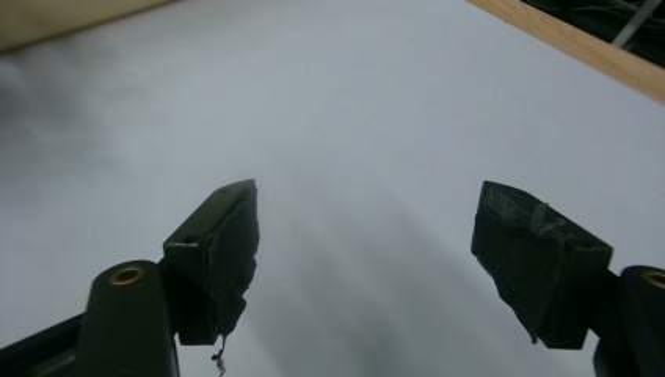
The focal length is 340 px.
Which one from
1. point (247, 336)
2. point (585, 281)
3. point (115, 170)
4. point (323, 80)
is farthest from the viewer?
point (323, 80)

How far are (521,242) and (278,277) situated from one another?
5.45 inches

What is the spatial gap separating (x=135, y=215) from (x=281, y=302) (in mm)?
105

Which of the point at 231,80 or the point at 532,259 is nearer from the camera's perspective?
the point at 532,259

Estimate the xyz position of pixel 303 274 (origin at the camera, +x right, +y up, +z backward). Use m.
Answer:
(-0.016, -0.048, -0.192)

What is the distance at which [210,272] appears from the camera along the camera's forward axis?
0.07 metres

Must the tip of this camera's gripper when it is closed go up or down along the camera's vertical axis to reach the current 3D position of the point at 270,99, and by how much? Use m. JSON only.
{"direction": "up", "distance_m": 0.076}

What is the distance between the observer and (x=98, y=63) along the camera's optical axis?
0.28m

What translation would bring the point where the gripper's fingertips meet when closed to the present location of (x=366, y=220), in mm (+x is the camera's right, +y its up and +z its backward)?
(12, -14, -100)

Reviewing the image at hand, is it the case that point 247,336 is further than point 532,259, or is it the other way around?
point 247,336

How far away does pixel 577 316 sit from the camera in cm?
7.0

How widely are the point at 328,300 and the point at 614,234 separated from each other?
0.616ft

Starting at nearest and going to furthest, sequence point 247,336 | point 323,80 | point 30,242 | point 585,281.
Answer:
point 585,281 → point 247,336 → point 30,242 → point 323,80

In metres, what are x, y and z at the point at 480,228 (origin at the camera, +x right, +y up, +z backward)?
(0.042, -0.011, -0.095)

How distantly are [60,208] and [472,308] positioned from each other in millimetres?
249

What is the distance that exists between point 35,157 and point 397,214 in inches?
9.50

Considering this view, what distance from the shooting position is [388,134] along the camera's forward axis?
9.98 inches

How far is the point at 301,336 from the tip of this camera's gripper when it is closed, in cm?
9.6

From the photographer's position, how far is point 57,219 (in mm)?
201

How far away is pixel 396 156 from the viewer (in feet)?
0.80

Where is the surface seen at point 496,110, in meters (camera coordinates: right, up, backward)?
(0.133, 0.063, -0.275)

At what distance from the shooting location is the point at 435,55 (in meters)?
0.31

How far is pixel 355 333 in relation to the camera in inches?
6.91

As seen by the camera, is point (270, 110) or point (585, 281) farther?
point (270, 110)

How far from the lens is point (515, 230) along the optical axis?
81 millimetres

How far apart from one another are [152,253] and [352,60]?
219mm

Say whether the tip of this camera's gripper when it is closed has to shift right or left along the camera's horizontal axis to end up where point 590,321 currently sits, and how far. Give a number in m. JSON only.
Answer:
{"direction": "right", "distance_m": 0.044}
